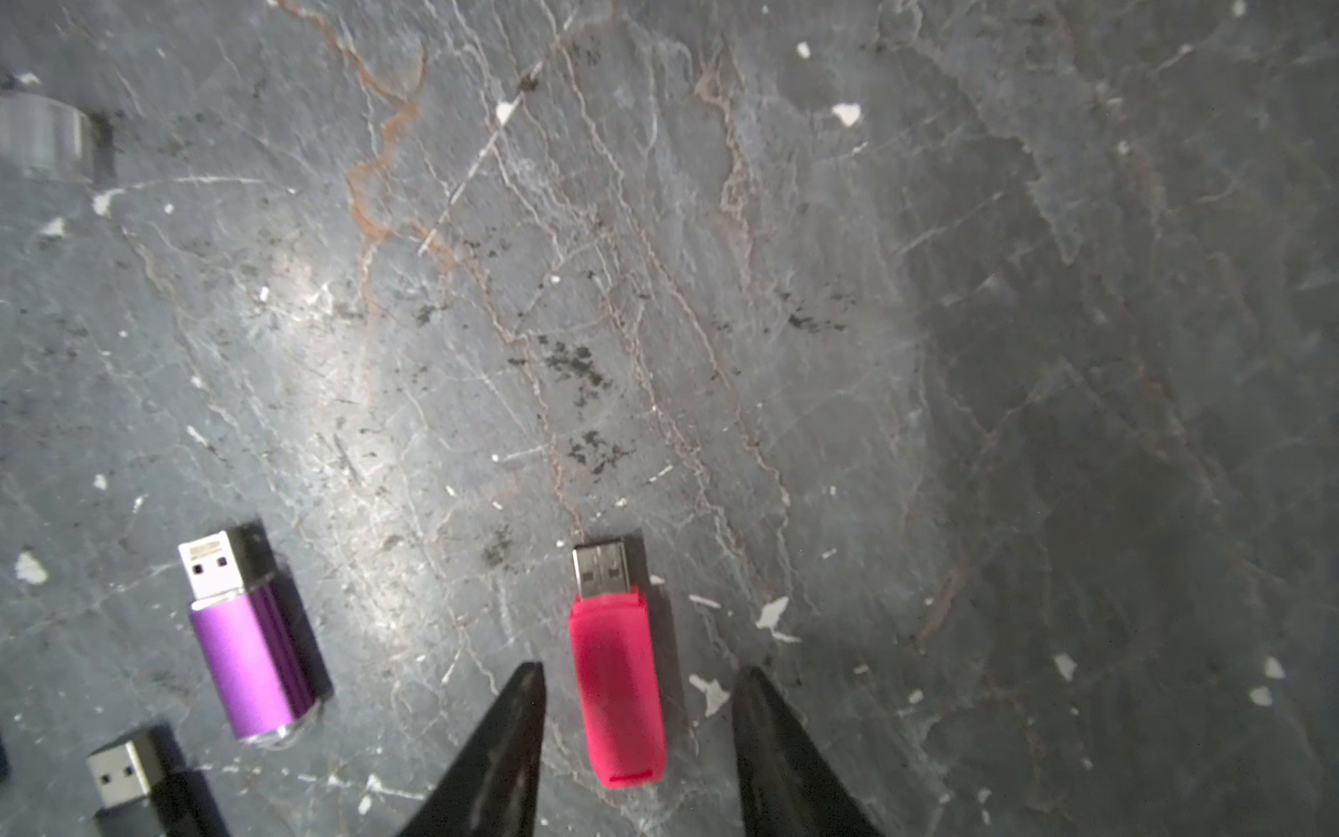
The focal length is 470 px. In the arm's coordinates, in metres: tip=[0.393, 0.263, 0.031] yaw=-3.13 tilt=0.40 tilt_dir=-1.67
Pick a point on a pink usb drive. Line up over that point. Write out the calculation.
Pink usb drive: pixel (607, 623)
Where the gripper would land: (647, 654)
Gap right in the image ≈ -0.009 m
Gap up in the image ≈ 0.006 m
Image right, in the arm's axes = (cos(yaw), sin(yaw)) = (cos(-3.13), sin(-3.13)) = (-1.000, -0.012)
Image up, in the arm's axes = (-sin(yaw), cos(yaw)) = (0.012, -1.000)
Move = gap right * image right + gap up * image up = -0.009 * (-1.000, -0.012) + 0.006 * (0.012, -1.000) = (0.009, -0.006) m
Target = tip + move = (0.393, 0.263) + (0.009, -0.006) = (0.402, 0.257) m
Distance to move = sqrt(0.009^2 + (-0.006)^2) = 0.011 m
Lined up before the move (within 0.02 m)? 0.011 < 0.02, so yes
